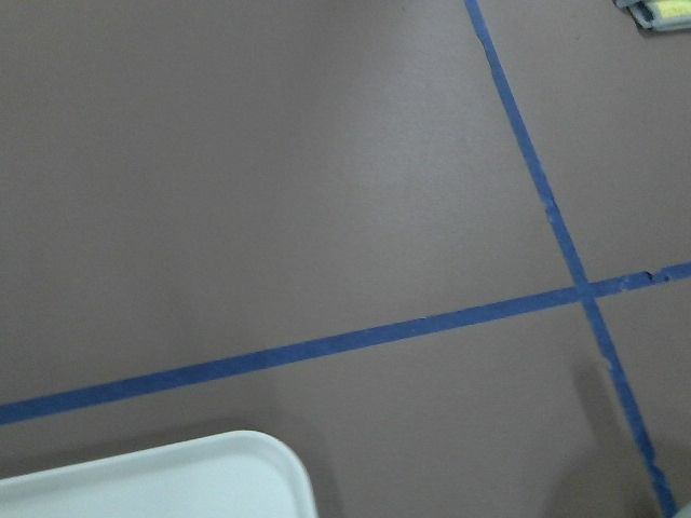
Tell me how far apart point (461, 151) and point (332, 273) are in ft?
0.405

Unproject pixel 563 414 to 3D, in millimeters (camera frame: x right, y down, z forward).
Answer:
(125, 88, 289)

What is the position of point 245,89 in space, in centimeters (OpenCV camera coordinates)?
(-6.6, -11.4, 33.2)

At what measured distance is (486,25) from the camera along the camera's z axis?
0.373 metres

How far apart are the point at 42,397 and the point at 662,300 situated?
366 mm

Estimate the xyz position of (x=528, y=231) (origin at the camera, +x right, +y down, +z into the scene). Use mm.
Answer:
(117, -20, 323)

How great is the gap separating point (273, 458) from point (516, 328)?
15.8 centimetres

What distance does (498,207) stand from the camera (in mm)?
326

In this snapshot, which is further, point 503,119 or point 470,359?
point 503,119

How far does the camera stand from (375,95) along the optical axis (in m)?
0.342

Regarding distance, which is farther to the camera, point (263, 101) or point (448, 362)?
point (263, 101)

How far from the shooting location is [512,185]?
1.090 feet

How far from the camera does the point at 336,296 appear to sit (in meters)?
0.295

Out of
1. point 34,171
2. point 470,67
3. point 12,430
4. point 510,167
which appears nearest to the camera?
point 12,430

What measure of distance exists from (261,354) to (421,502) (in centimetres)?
11.6

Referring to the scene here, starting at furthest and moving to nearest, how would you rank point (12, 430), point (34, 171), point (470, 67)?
point (470, 67) > point (34, 171) > point (12, 430)

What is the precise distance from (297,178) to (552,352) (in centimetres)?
18.7

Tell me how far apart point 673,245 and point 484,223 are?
130 mm

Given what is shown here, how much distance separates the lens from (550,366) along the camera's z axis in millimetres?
296

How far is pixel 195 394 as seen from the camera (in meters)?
0.269

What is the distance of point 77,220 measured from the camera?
11.48 inches

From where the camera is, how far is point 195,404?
0.268 metres

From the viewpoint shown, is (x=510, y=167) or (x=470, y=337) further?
(x=510, y=167)
